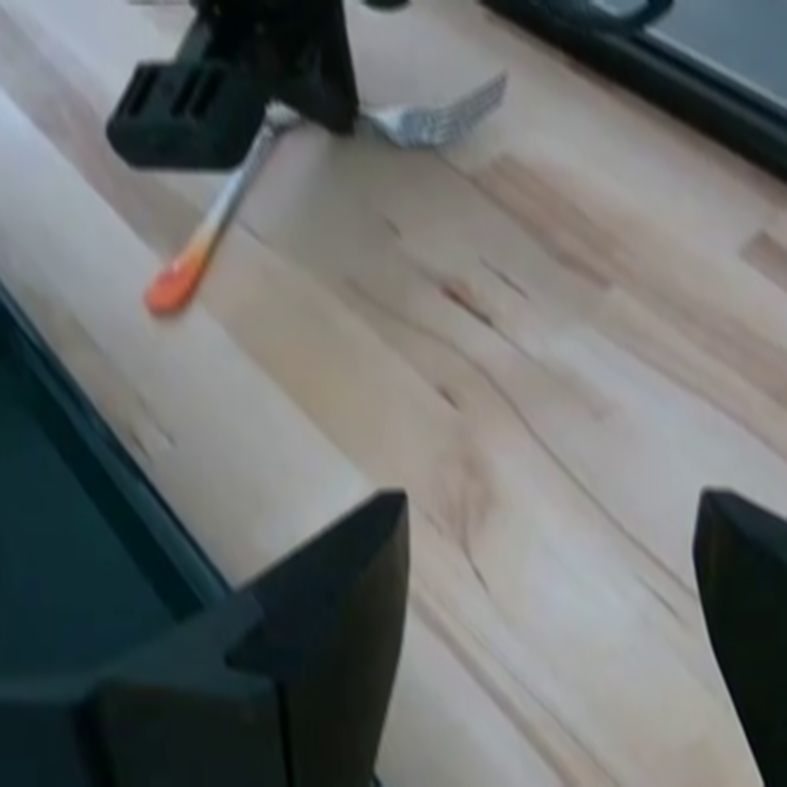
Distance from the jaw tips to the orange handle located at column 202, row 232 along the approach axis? 0.261 meters more.
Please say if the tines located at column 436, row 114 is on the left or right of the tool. Easy: left.
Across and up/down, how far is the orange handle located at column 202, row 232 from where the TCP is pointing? Just 0.139 meters to the left and 0.002 meters up.
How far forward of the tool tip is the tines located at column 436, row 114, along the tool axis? Approximately 0.311 meters.
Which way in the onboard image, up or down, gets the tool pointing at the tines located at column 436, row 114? Should be up.
